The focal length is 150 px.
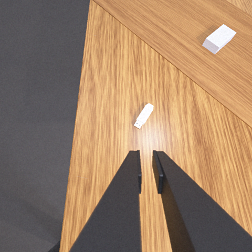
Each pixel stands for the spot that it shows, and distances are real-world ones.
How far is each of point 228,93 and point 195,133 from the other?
11.9 cm

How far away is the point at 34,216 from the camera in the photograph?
2.672 feet

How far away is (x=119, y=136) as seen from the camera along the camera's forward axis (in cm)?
25.7

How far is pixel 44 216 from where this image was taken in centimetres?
81.4

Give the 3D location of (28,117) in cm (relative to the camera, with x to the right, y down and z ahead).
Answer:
(-64.9, -5.8, 101.6)

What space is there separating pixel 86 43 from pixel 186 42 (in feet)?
0.750

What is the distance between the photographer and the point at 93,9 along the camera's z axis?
37.3cm

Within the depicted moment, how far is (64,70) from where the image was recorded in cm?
116.1

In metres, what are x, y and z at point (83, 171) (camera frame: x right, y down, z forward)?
(-0.066, 0.072, 0.236)

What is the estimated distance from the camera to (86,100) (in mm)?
282

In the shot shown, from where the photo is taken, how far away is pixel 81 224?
0.211m

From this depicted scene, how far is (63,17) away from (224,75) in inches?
62.35

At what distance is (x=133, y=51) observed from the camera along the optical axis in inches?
12.91

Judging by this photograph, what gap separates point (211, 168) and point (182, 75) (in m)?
0.192

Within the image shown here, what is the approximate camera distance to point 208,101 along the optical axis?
0.939 feet

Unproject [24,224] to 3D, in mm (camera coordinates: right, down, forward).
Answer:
(-530, 519, 801)

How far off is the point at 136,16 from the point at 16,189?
1.029 meters

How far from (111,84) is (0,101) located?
1.132m
